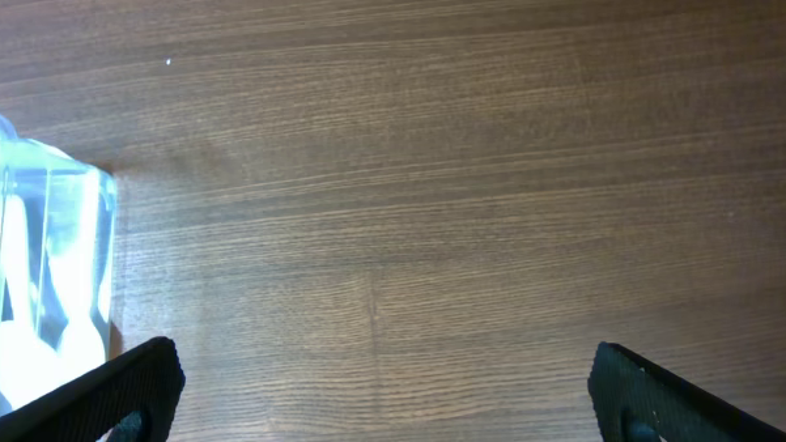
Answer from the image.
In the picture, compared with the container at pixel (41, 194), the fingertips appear lower.
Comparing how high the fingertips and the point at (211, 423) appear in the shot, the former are higher.
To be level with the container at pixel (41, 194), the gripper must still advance 21.0 cm.
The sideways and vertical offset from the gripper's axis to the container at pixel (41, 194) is 25.4 cm to the left and 5.0 cm down.
